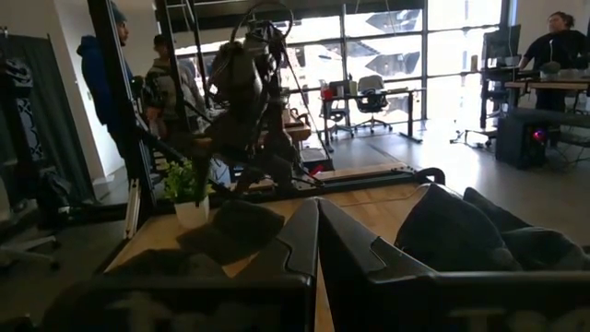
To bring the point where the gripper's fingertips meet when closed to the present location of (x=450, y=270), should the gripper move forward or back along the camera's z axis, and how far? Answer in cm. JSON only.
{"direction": "forward", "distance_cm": 17.7}

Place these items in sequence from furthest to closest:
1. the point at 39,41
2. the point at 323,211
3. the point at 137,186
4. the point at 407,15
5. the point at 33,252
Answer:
the point at 407,15 > the point at 39,41 > the point at 33,252 > the point at 137,186 > the point at 323,211

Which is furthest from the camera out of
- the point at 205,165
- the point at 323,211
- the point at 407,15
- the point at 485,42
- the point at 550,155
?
the point at 407,15

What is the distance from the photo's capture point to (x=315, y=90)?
4152mm

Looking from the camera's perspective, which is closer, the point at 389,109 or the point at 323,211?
the point at 323,211

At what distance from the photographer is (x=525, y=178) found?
2708 mm

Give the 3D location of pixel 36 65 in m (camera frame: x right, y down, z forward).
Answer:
(-2.110, -0.824, 2.415)

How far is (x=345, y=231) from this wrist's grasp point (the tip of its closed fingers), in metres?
0.030

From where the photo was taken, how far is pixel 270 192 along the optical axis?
2.650ft

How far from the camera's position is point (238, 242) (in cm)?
57.9

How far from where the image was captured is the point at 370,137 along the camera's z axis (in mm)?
4601

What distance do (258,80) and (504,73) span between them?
4.069 m

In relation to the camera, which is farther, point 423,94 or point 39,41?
point 423,94

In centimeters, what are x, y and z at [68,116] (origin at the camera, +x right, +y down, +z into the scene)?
(-209.5, -45.7, 273.8)

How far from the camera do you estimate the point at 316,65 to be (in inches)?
166.74

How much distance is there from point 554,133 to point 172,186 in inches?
146.99

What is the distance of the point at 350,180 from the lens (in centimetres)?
82.8

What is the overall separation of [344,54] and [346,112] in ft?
2.764

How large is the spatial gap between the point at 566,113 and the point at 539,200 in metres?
1.099

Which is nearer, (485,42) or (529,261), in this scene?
(529,261)

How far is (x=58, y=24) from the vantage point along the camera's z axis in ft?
8.285

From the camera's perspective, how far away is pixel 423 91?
4319 mm

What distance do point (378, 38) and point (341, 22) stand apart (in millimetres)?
566

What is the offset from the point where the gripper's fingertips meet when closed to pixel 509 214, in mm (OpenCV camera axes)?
(225, 35, 217)

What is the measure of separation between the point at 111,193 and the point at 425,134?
166.54 inches

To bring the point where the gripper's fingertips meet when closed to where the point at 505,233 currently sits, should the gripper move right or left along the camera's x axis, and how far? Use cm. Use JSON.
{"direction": "right", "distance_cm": 20.2}

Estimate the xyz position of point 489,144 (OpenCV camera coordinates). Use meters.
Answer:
(2.337, -0.261, 3.560)
